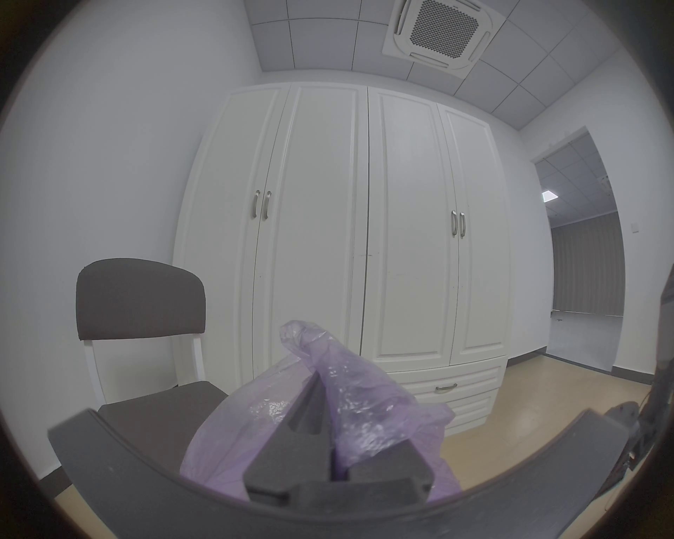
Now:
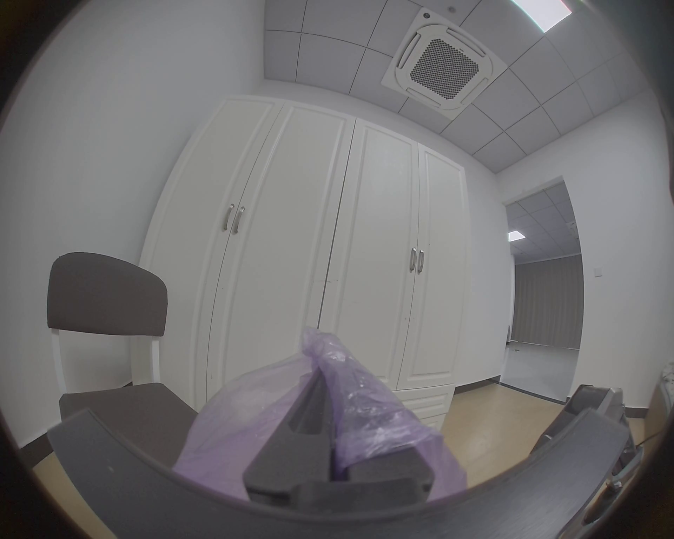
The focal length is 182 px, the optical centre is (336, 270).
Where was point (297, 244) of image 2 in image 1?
[332, 221]
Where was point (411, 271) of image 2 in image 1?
[453, 235]
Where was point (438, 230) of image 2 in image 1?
[475, 190]
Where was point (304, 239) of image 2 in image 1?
[338, 214]
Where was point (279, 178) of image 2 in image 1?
[302, 157]
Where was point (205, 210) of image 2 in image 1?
[231, 202]
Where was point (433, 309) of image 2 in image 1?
[480, 275]
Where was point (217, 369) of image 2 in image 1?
[263, 359]
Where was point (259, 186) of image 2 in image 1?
[282, 169]
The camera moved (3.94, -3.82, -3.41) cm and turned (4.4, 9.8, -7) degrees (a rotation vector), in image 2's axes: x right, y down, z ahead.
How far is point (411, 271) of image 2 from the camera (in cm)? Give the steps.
In image 1: (453, 235)
Lens distortion: too large to triangulate
Depth by eye ≈ 78.6 cm
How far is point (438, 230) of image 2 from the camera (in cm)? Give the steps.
In image 1: (475, 190)
Lens distortion: too large to triangulate
Depth by eye ≈ 85.3 cm
